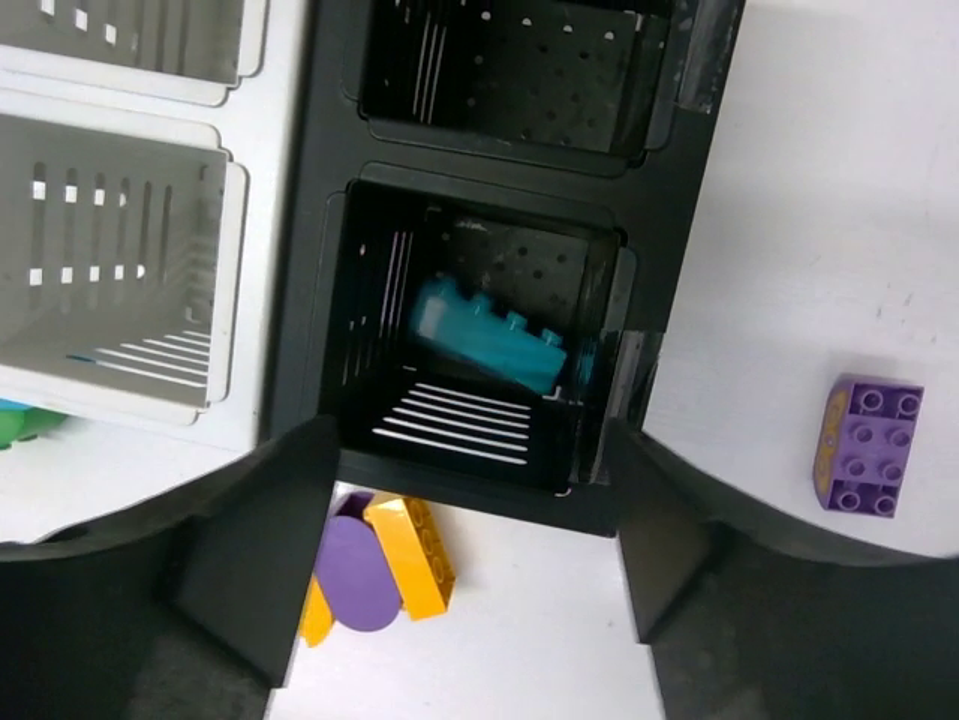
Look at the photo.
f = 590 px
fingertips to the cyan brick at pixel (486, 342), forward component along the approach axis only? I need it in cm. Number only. 8.9
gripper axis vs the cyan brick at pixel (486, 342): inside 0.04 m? nope
